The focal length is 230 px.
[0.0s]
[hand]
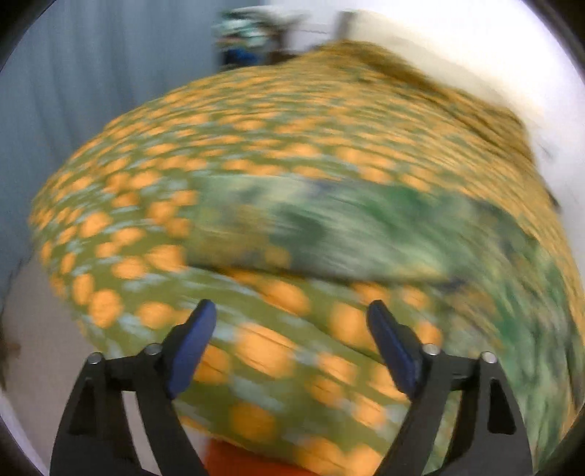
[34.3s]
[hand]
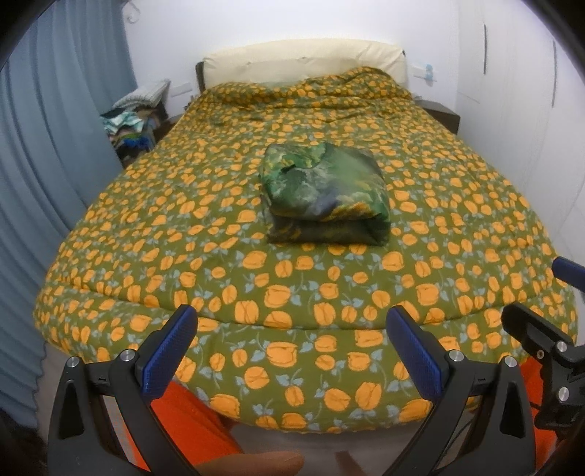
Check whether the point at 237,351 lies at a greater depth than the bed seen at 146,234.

No

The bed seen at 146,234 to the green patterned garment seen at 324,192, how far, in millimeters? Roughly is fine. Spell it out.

Five hundred two millimetres

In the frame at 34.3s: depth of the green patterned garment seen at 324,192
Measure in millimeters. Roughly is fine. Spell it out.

Four hundred twelve millimetres

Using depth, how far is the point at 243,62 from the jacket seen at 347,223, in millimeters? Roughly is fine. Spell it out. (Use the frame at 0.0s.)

One thousand eight hundred thirty-one millimetres

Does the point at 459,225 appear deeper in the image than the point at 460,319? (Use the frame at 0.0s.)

Yes

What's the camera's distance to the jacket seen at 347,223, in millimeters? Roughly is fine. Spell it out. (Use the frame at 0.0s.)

Two hundred seventy-four millimetres

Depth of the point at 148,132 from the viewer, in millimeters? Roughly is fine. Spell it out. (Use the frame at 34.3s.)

One thousand six hundred forty-five millimetres

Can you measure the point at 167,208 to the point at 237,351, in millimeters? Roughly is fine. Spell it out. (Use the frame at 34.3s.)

Five hundred eleven millimetres

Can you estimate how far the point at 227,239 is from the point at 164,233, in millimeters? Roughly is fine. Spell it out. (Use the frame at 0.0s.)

One hundred two millimetres

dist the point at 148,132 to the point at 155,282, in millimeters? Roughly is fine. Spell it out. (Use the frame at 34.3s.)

One thousand nine hundred fifty-three millimetres

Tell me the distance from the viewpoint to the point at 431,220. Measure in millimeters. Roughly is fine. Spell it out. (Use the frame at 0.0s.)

Three hundred thirteen millimetres

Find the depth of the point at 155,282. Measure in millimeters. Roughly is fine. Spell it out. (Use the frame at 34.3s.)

Four hundred forty millimetres

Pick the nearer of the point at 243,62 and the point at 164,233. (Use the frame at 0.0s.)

The point at 164,233

